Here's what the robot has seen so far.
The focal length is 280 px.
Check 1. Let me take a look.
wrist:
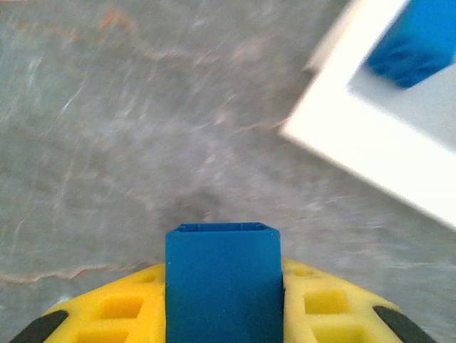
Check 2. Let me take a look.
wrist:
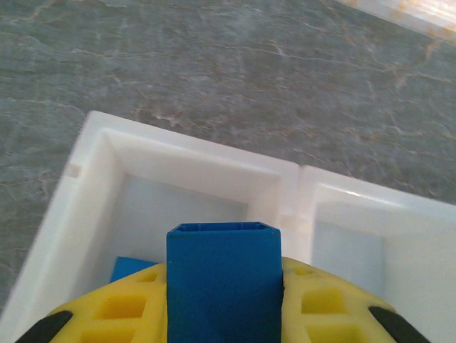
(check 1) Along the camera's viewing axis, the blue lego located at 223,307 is 73 millimeters out.
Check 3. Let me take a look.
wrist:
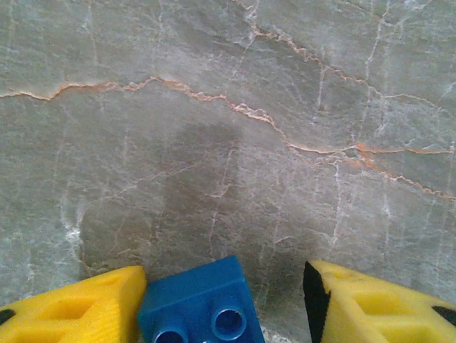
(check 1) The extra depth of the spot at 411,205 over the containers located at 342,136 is 40 millimeters.
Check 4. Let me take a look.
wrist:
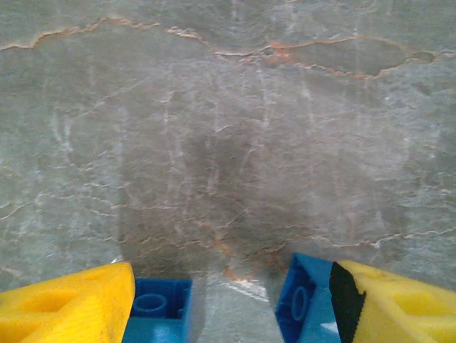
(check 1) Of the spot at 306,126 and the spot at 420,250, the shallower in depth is the spot at 306,126.
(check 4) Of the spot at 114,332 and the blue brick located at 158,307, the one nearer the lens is the spot at 114,332.
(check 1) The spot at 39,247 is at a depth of 133 millimeters.
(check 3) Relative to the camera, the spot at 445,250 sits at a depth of 105 millimeters.
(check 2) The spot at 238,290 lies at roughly 76 millimeters from the camera.
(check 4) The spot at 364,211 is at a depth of 128 millimeters.
